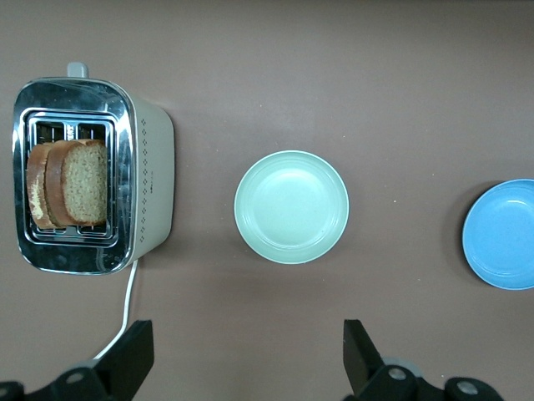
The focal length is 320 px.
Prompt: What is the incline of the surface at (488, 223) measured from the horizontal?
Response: 5°

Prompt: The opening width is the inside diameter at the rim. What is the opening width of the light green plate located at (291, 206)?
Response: 18.5 centimeters

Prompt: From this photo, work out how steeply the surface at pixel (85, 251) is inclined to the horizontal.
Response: 2°

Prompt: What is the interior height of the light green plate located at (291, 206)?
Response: 1.5 centimeters

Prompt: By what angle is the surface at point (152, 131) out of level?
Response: 90°

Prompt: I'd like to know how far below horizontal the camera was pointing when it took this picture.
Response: 85°

